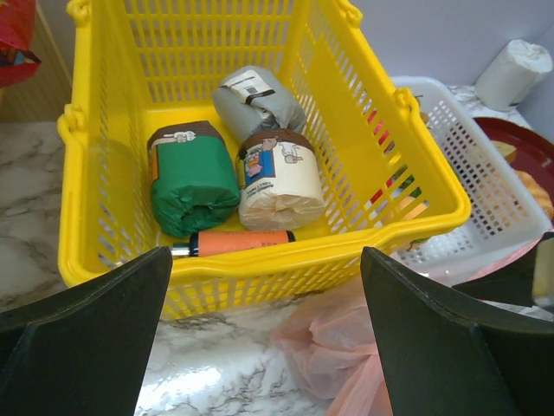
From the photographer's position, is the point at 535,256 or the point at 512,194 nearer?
the point at 535,256

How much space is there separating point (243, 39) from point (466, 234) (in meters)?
0.487

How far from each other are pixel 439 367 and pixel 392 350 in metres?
0.033

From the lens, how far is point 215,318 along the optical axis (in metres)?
0.440

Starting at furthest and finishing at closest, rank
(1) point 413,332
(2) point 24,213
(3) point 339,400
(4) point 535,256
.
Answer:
1. (2) point 24,213
2. (3) point 339,400
3. (4) point 535,256
4. (1) point 413,332

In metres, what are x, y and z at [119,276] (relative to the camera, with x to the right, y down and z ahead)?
(-0.051, 0.020, 0.107)

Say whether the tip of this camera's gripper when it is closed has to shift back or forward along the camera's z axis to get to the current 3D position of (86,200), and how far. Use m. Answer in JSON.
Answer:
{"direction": "forward", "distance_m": 0.090}

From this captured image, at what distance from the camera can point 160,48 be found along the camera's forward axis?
521 mm

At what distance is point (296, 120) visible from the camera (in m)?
0.535

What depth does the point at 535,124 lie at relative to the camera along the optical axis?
79.0 cm

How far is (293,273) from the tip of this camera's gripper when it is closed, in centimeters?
19.6

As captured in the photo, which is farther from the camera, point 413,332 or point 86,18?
point 86,18

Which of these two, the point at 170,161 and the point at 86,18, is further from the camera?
the point at 170,161

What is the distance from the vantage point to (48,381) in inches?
2.81

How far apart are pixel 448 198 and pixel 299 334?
225 mm

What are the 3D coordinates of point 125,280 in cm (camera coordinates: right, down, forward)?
(-4.9, 2.2, 10.6)

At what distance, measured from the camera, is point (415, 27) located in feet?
2.106

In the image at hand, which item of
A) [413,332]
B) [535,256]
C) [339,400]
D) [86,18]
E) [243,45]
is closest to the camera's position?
[413,332]

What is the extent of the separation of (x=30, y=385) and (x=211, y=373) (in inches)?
14.83

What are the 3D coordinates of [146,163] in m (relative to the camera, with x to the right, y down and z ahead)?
(-0.202, -0.074, 0.516)

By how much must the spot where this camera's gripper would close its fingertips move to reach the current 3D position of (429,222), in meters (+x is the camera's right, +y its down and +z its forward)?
(0.126, -0.011, 0.120)

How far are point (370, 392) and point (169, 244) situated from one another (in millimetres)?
309

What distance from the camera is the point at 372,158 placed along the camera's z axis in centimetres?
39.7

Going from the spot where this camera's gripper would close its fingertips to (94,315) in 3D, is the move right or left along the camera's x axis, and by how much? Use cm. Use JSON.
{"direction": "left", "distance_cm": 4.3}

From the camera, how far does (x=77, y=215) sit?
0.743ft

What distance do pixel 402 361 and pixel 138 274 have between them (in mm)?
91

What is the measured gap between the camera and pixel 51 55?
469 millimetres
